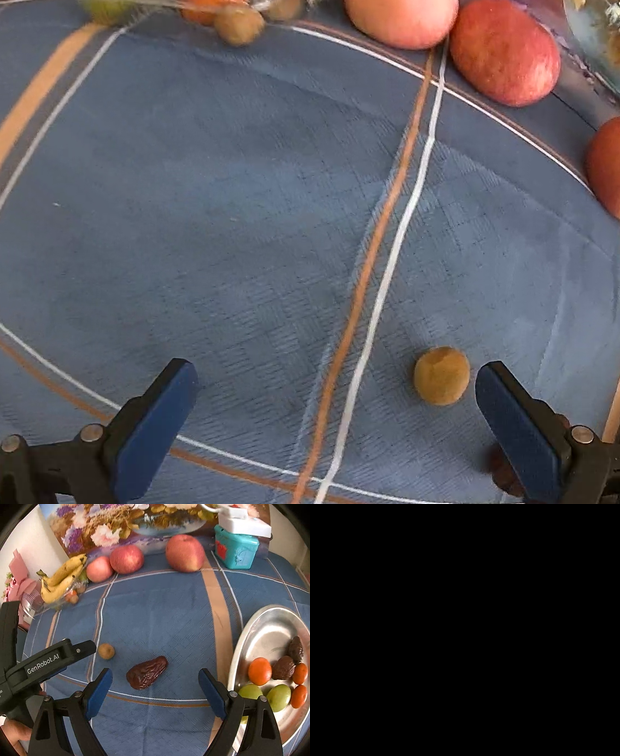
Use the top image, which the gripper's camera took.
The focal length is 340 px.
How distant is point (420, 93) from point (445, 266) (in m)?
0.10

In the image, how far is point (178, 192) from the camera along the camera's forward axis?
5.36 inches

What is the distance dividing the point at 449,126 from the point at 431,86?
1.19 inches

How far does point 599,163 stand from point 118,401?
318mm

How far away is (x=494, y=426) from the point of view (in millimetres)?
84

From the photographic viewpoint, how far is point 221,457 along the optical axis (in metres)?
0.11

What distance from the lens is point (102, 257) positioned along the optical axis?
0.12m

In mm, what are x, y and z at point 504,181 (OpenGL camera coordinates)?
(109, 41, -164)

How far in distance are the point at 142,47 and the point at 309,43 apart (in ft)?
0.33

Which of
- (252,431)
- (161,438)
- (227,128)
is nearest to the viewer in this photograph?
(161,438)

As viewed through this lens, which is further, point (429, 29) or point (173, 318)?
point (429, 29)

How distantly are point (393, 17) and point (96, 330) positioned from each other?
22.0 centimetres

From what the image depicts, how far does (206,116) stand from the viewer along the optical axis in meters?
0.15

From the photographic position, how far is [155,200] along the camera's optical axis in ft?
0.44

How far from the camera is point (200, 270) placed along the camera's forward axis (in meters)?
0.13

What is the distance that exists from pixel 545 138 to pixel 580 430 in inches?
8.28

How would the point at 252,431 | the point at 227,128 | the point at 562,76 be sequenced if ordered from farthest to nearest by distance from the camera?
the point at 562,76 → the point at 227,128 → the point at 252,431

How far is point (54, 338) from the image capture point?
0.365 ft

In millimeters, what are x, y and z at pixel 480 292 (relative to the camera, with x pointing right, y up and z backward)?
(81, -19, -145)

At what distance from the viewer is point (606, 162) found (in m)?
0.16

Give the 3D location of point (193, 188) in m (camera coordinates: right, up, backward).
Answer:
(-0.051, 0.028, -0.137)

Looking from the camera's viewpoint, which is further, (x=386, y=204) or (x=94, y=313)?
(x=386, y=204)

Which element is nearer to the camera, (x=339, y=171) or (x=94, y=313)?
(x=94, y=313)
